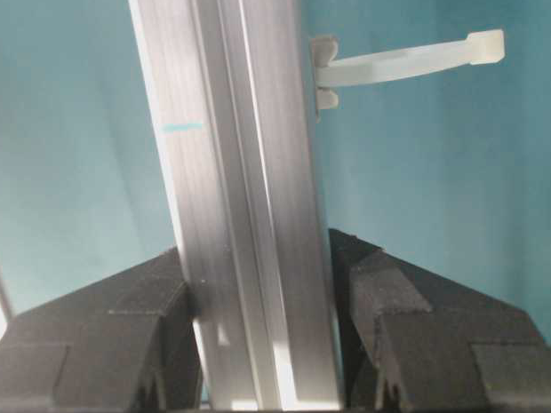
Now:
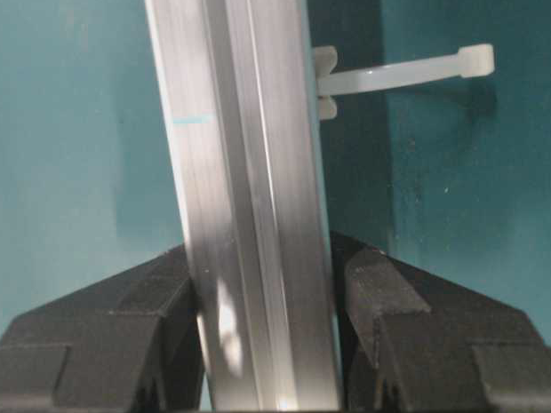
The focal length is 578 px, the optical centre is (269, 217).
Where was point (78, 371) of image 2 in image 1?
on the gripper
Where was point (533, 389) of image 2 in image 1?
on the gripper
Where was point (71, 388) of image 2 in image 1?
on the gripper
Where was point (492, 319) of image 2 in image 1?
on the gripper
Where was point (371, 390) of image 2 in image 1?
on the gripper
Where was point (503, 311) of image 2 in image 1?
on the gripper
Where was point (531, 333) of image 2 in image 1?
on the gripper
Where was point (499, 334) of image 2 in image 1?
on the gripper
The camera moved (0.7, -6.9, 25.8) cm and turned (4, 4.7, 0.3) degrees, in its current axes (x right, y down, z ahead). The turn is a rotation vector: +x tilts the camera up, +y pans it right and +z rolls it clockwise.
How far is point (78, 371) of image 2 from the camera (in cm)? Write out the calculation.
Same point in image 1: it moves with the camera, so can't triangulate
Estimated depth ≈ 7.9 cm
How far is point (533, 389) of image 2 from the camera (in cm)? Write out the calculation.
Same point in image 1: it moves with the camera, so can't triangulate
Estimated depth ≈ 7.7 cm
